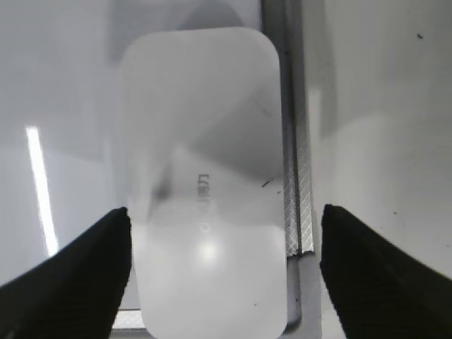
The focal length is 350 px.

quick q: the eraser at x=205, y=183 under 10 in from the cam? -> Yes
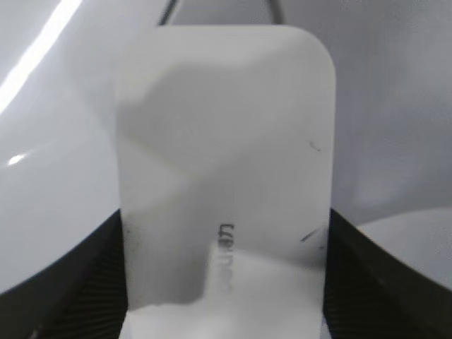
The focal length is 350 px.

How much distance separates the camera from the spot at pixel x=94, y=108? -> 5.7 in
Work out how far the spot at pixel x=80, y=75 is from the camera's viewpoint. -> 5.5 in
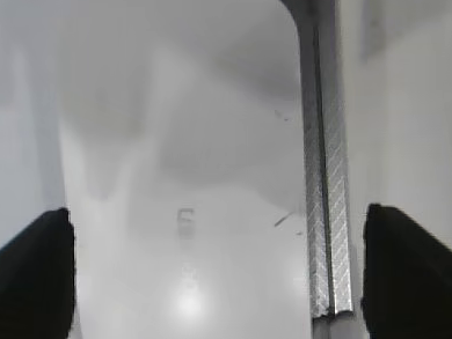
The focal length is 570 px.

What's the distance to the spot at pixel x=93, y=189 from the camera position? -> 5.9 in
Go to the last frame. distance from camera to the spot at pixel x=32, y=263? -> 3.8 in
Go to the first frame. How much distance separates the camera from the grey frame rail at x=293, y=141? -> 6.6 in
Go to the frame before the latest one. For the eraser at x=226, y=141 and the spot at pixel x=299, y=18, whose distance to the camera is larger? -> The spot at pixel x=299, y=18
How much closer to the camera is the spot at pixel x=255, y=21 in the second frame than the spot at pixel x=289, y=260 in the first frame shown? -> 1.5 in
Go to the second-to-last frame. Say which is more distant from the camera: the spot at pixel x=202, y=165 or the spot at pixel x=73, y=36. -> The spot at pixel x=73, y=36
